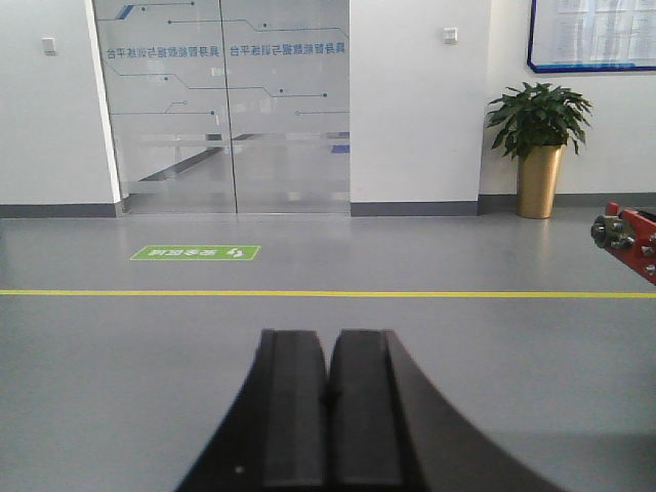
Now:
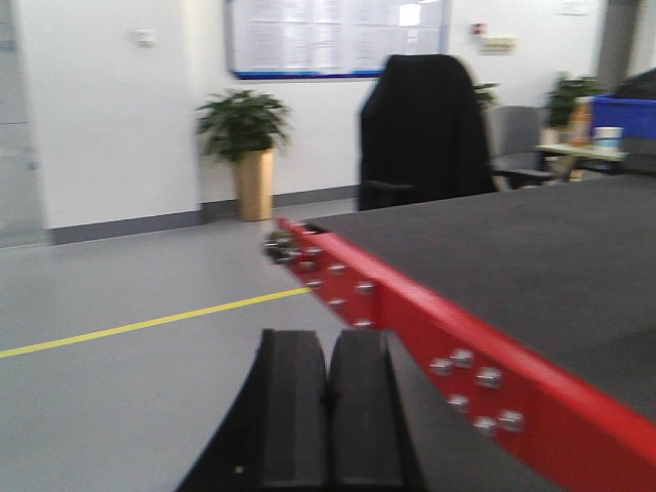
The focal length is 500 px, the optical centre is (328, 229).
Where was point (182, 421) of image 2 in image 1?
hidden
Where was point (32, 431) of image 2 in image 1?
[117, 382]
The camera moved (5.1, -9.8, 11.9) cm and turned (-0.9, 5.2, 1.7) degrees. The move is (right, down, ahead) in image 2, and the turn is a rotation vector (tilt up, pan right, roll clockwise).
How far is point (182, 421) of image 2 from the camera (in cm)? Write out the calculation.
Match in image 1: hidden, so can't triangulate
Depth by eye: about 159.5 cm
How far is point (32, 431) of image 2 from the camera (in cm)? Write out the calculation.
Match in image 1: (117, 382)
Lens distortion: small
With the camera's turn undone = (117, 382) rotated by (0.9, -5.2, -1.7) degrees = (67, 387)
Shift in y = 387 - 431 = -44 px
Pixels from centre = 387 - 229 = 158 px
Depth = (focal length * move down - pixels from centre * move ahead) / shift = (500 * (-9.8) - 158 * 11.9) / (-44) = (-4900 - 1880.2) / (-44) = -6780.2 / (-44) = 154.1 cm
